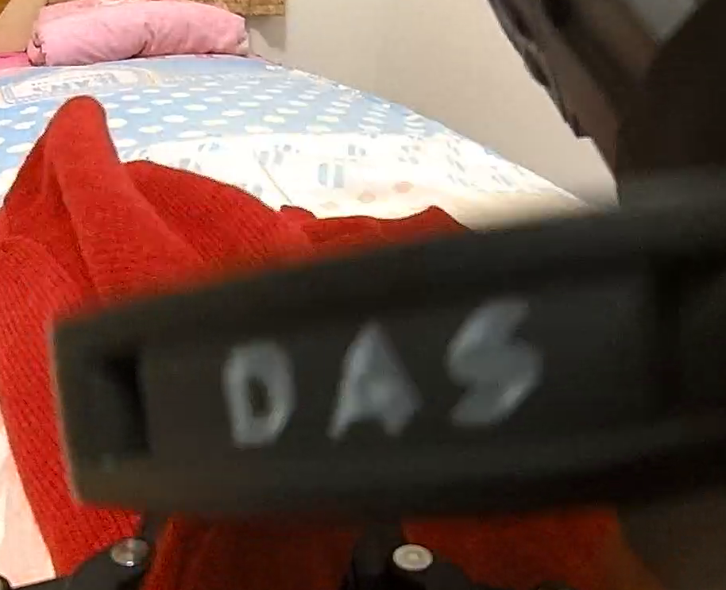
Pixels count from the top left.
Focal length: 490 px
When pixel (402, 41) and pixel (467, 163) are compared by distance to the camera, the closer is pixel (467, 163).
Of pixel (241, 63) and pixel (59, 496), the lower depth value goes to pixel (59, 496).
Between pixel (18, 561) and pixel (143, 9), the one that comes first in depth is pixel (18, 561).
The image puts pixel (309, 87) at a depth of 78.1 cm.
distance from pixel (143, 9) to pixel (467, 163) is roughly 96.9 cm
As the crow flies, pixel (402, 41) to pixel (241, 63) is 104.4 cm.
